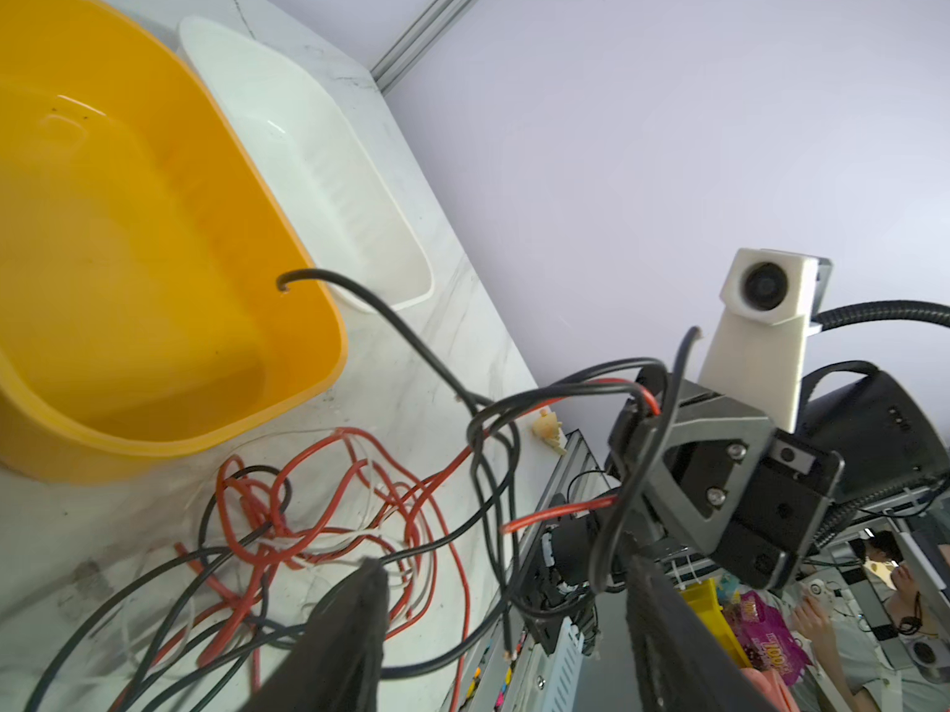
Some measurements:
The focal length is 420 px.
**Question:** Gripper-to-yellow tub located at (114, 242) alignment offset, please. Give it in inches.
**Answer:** 9.1 inches to the left / 1.1 inches up

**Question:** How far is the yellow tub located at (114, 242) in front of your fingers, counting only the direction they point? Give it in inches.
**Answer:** 7.3 inches

